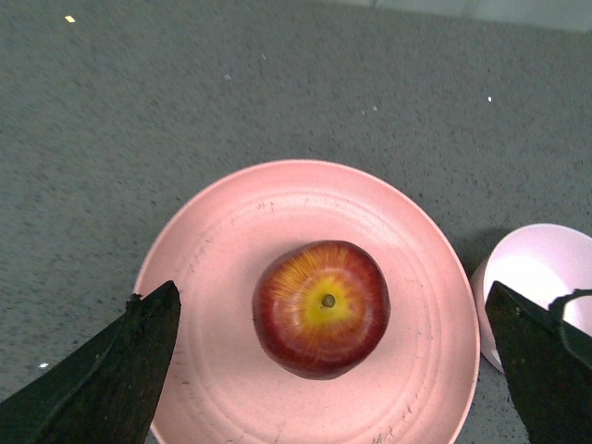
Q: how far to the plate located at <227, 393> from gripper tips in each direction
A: The fingertips need to go 54mm to the left, 142mm down and 71mm forward.
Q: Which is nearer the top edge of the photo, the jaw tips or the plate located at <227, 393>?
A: The jaw tips are nearer the top of the photo than the plate located at <227, 393>.
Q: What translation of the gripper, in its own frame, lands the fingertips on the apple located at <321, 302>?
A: Using the gripper's own axes, the move from the fingertips to the apple located at <321, 302> is 3mm to the right, 63mm down and 68mm forward.
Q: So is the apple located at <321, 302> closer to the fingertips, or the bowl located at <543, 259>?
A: It's the apple.
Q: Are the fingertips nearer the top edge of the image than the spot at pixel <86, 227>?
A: No.
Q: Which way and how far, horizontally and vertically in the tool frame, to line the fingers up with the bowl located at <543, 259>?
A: To line the gripper up with the bowl located at <543, 259> in its own frame, it should move 185mm to the right and 99mm down.
